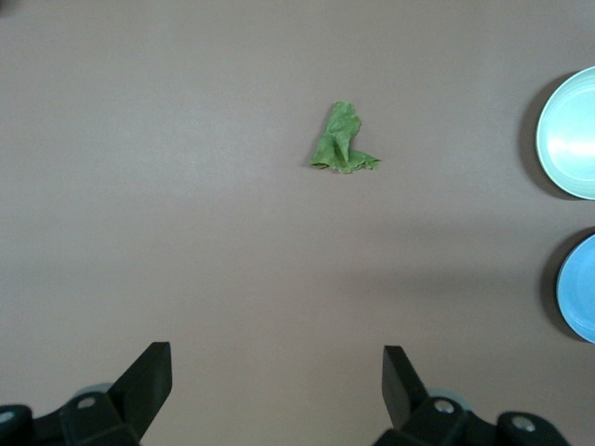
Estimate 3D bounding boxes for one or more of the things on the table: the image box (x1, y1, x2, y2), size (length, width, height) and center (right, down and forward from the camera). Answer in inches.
- green lettuce leaf: [310, 101, 380, 173], [4.3, 3.9, 1.4], [3.3, -4.9, 21.9] in

